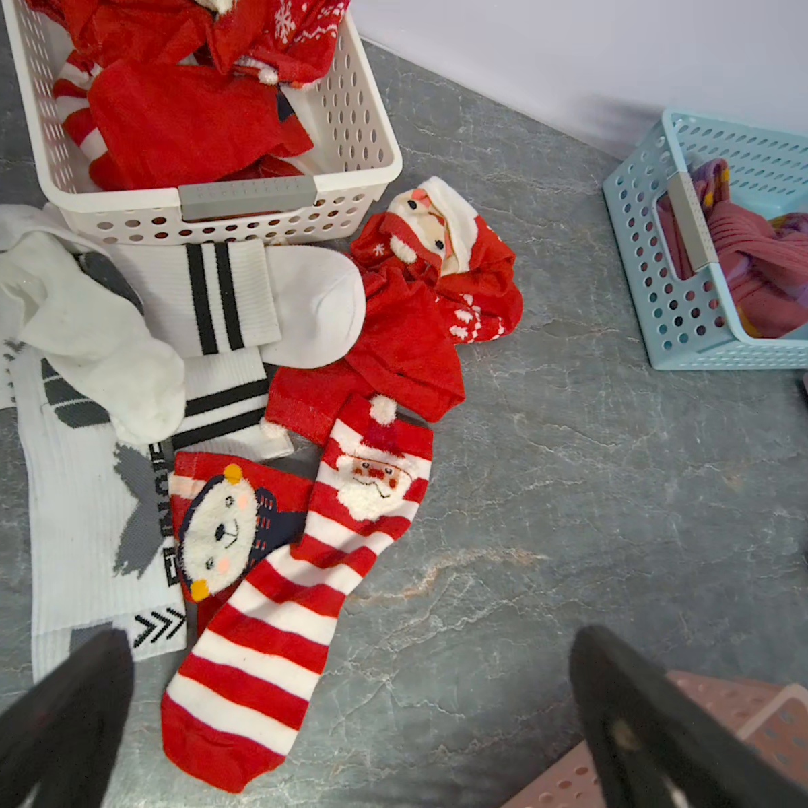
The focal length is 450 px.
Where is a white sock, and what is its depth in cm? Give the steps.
Position in the image: (81, 324)
Edges: (58, 371), (127, 300)
Size in the image = sqrt((127 - 58)^2 + (371 - 300)^2) = 99 px
True size: about 5.5 cm
Distance = focal length * true size / size in the image = 450 * 5.5 / 99 = 25.0 cm
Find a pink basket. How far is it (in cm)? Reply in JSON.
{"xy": [773, 716], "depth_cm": 28.1}
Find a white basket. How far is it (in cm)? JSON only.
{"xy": [157, 223], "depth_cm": 27.4}
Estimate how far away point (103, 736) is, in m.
0.088
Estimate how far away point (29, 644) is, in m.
0.250
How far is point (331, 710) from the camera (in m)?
0.280
